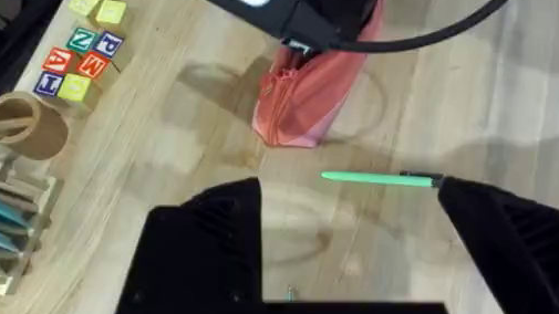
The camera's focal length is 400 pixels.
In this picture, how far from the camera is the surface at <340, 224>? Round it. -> 0.42 meters
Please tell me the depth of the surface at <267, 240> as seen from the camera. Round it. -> 0.42 meters
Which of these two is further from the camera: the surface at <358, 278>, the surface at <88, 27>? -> the surface at <88, 27>
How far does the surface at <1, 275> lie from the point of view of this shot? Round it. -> 0.38 meters
